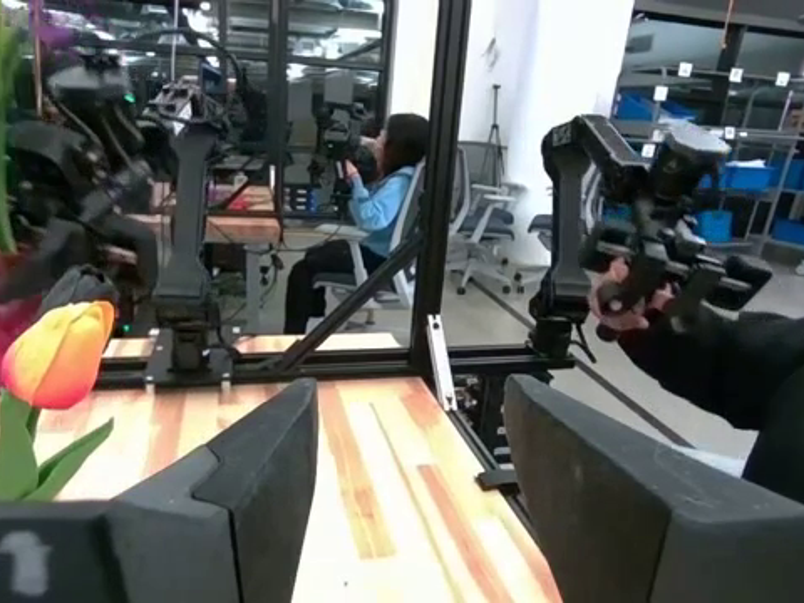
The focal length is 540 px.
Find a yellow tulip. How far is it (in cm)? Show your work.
Pixel: (52, 357)
Edge pixels: (38, 405), (70, 305)
Size in pixels = sqrt((70 - 38)^2 + (405 - 305)^2) = 105 px
Real size: about 4.1 cm
Distance = focal length * real size / size in pixels = 540 * 4.1 / 105 = 21.1 cm
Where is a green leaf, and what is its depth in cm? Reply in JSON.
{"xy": [59, 468], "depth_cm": 25.5}
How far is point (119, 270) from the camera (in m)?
0.455
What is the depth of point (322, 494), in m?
0.596
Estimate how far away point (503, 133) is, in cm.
434.5
